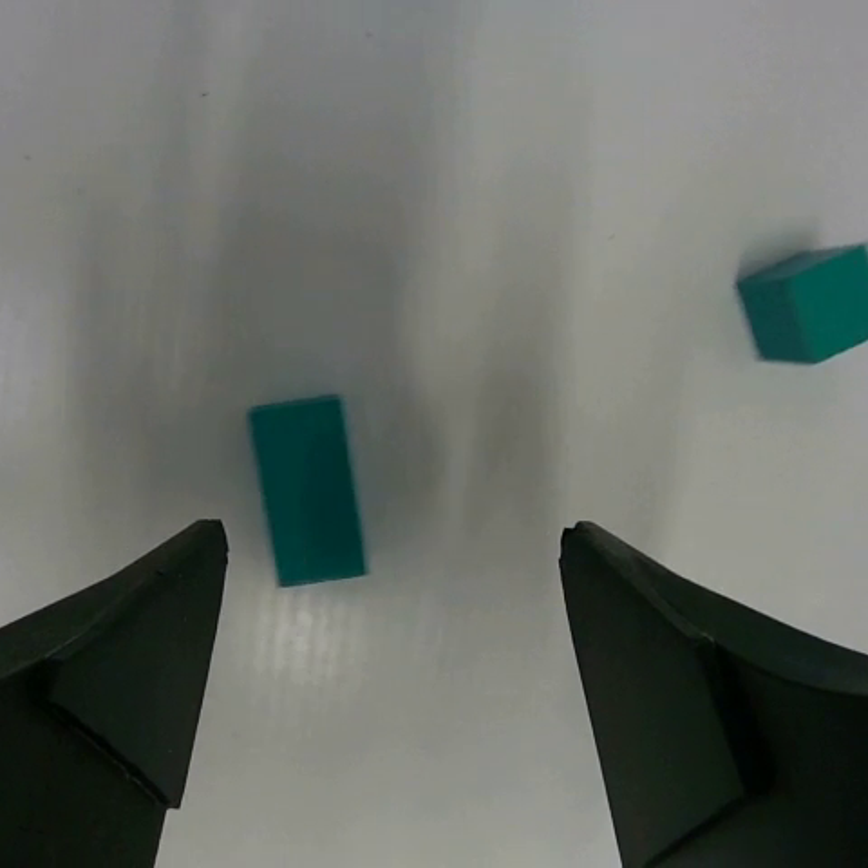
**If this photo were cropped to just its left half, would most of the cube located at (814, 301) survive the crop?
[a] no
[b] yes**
[a]

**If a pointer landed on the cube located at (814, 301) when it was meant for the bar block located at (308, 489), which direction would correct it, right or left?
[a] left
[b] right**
[a]

